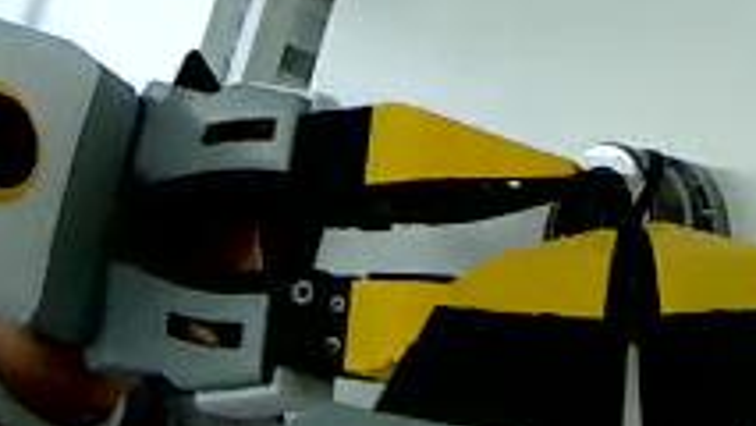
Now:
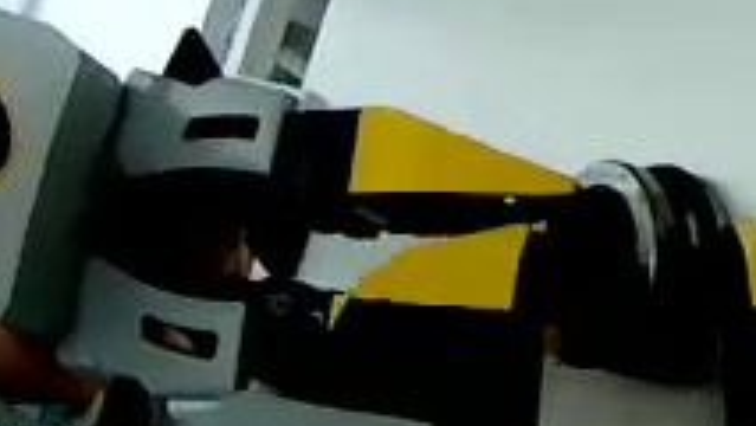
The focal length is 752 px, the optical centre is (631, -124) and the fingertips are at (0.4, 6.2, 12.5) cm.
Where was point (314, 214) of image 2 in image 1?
[330, 211]
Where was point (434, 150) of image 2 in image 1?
[444, 141]
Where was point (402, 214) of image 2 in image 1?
[413, 203]
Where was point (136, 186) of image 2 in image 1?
[157, 191]
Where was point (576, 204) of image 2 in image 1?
[579, 185]
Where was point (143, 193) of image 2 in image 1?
[164, 197]
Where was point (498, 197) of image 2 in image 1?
[504, 181]
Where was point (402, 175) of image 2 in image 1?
[415, 165]
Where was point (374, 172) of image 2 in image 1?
[388, 164]
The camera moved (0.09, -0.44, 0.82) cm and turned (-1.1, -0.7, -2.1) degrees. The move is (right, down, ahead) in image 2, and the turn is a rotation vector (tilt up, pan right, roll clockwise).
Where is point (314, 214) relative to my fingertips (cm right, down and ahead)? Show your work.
Same point in image 1: (330, 211)
Lens distortion: too large to triangulate
Depth ≈ 14.5 cm
Right of the camera ≈ -7.1 cm
Down from the camera ≈ 7.6 cm
Offset = (right, down, depth) − fingertips = (-7.1, 7.6, 14.5) − (0.4, 6.2, 12.5) = (-7.5, 1.4, 2.0) cm
Is that point where the fingertips would close? no
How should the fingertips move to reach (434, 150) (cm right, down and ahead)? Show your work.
Same point in image 1: (444, 141)
Lens distortion: too large to triangulate
Depth ≈ 14.3 cm
Right of the camera ≈ -4.0 cm
Down from the camera ≈ 5.6 cm
Offset = (right, down, depth) − fingertips = (-4.0, 5.6, 14.3) − (0.4, 6.2, 12.5) = (-4.4, -0.6, 1.8) cm
Is that point where the fingertips would close? no
